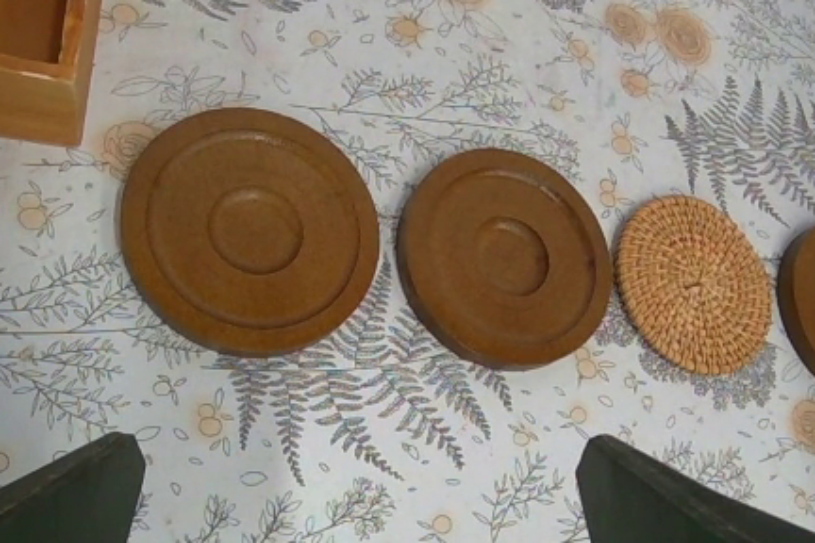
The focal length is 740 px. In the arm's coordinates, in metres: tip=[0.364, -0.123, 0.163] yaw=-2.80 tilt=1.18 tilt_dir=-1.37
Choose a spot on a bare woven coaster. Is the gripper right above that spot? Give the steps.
Bare woven coaster: at (693, 276)
Going straight down, the gripper lands at: (237, 511)
Gap right in the image ~ 0.229 m
Gap up in the image ~ 0.125 m
Image right, in the arm's axes = (cos(yaw), sin(yaw)) = (cos(-2.80), sin(-2.80)) = (-0.942, -0.335)
Image up, in the arm's axes = (-sin(yaw), cos(yaw)) = (0.335, -0.942)
Move = gap right * image right + gap up * image up = 0.229 * (-0.942, -0.335) + 0.125 * (0.335, -0.942) = (-0.174, -0.194) m
Target = tip + move = (0.364, -0.123) + (-0.174, -0.194) = (0.190, -0.317) m
Distance to move = sqrt((-0.174)**2 + (-0.194)**2) = 0.261 m
Lined up (within 0.02 m)? 0.261 >= 0.02, so no
